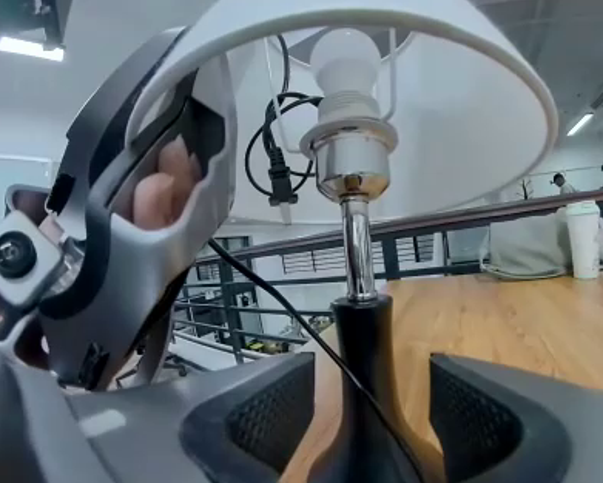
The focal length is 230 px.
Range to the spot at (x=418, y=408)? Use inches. 7.0 in
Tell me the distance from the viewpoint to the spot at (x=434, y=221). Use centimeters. 71.5 cm
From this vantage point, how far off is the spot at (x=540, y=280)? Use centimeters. 37.8 cm
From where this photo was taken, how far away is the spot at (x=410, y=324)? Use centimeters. 38.2 cm
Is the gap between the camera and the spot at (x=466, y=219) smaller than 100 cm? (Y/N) Y
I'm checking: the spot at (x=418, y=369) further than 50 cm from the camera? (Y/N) N
